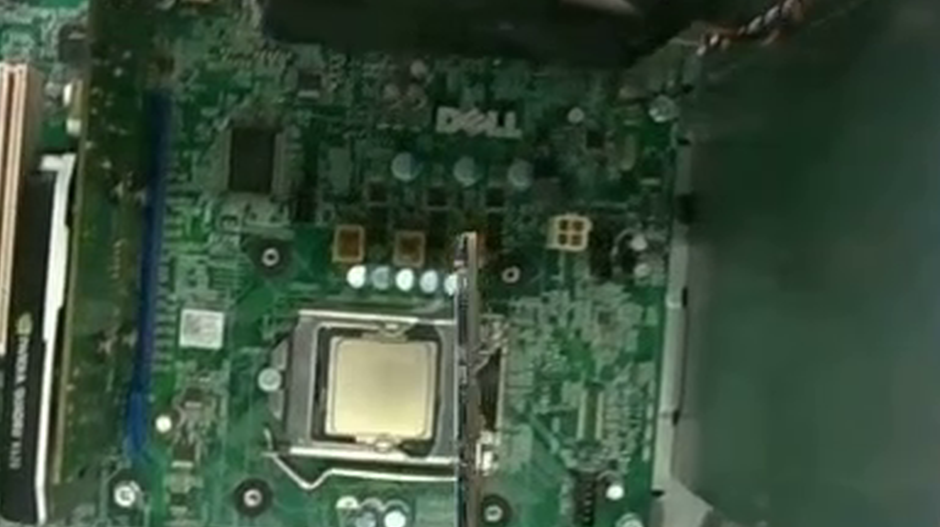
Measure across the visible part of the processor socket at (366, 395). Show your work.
Real size: about 4.5 cm
Opposite edges: (364, 460), (370, 313)
Size in pixels = sqrt((370 - 364)^2 + (460 - 313)^2) = 147 px
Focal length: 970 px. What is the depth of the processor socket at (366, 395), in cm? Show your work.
Depth = focal length * real size / size in pixels = 970 * 4.5 / 147 = 29.7 cm
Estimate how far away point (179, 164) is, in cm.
30.1
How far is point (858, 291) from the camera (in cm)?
20.2
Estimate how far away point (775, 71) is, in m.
0.25
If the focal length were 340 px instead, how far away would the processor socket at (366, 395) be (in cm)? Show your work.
Depth = focal length * real size / size in pixels = 340 * 4.5 / 147 = 10.4 cm
